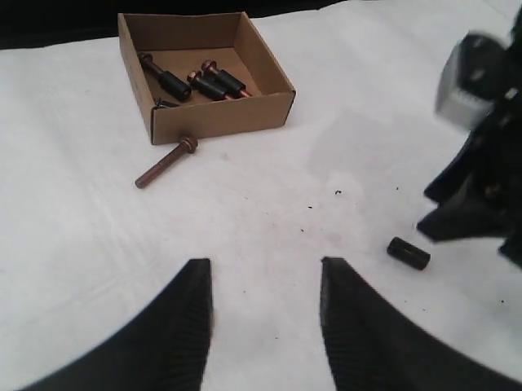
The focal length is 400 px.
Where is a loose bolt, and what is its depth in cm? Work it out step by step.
Position in the image: (167, 163)
Endpoints: (139, 188), (194, 139)
Size in the image = √((194 − 139)² + (188 − 139)²) = 74 px
Physical size ≈ 7.0 cm
Distance from the camera = focal length × physical size ÷ size in the image = 400 × 7.0 ÷ 74 = 37.8 cm
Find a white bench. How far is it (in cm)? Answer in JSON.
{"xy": [82, 261], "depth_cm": 30.7}
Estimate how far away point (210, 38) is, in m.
0.492
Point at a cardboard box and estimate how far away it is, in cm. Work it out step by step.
Position in the image: (221, 118)
Endpoints: (130, 80), (275, 60)
Size in the image = √((275 − 130)² + (80 − 60)²) = 146 px
Physical size ≈ 15.3 cm
Distance from the camera = focal length × physical size ÷ size in the image = 400 × 15.3 ÷ 146 = 41.9 cm
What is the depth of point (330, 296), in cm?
10.4
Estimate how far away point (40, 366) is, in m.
0.259
